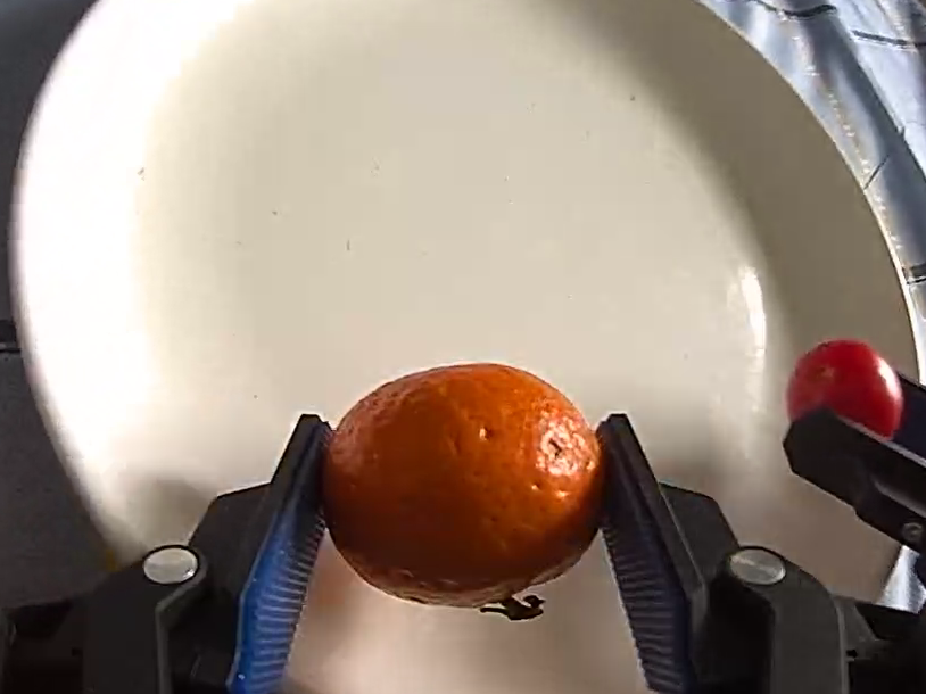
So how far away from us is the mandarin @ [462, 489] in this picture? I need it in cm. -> 9.2 centimetres.
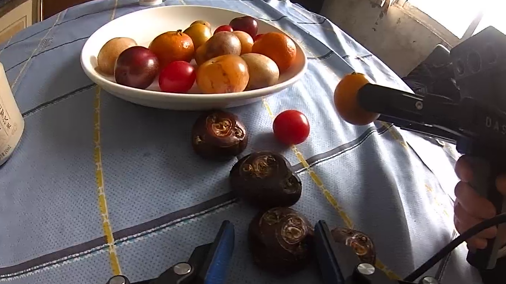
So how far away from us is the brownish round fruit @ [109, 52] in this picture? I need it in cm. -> 14.4 centimetres.
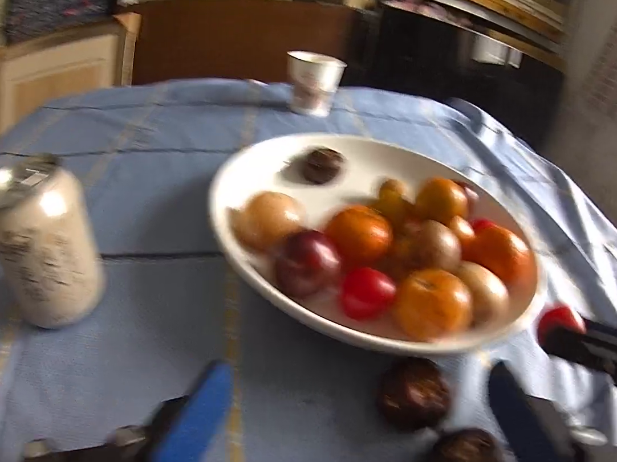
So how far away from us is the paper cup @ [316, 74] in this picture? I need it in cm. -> 42.1 centimetres.
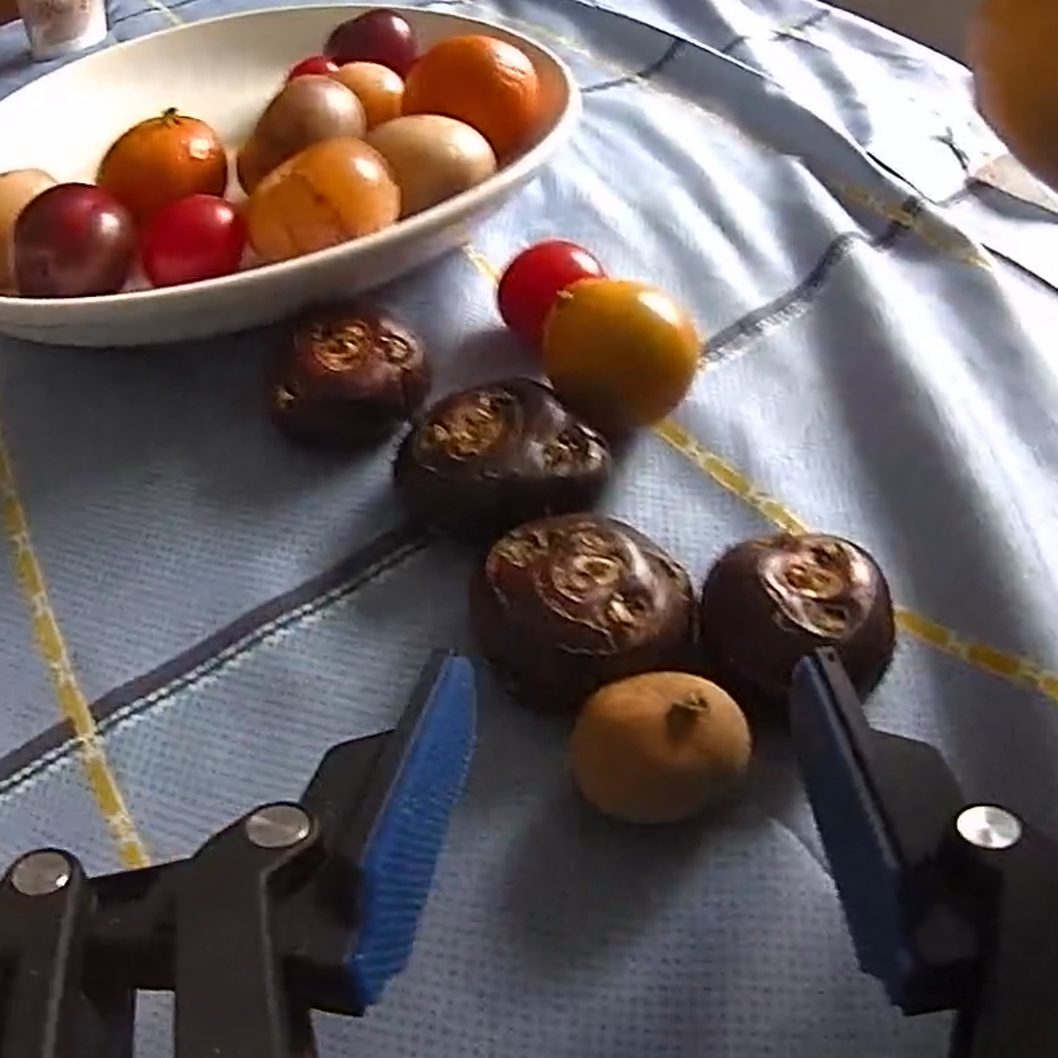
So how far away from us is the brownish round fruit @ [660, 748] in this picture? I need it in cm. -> 12.5 centimetres.
